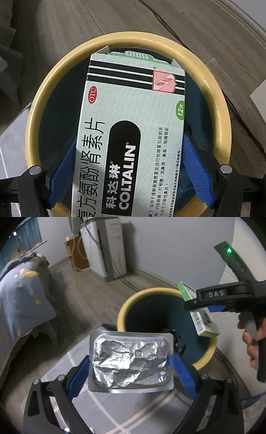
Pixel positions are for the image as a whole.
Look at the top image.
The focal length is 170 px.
how far is it the round bin at [221, 112] to the medicine box at [133, 142]
I need it in millimetres. Roughly is fine.
=> 96mm
How far away does the round bin at [221, 112] sit from the point where this was shot? I need it in millimetres. Roughly is fine.
=> 147mm
how far away is the medicine box at [133, 142] from the camera in this shot
I need it in millimetres. Roughly is fine.
=> 105mm
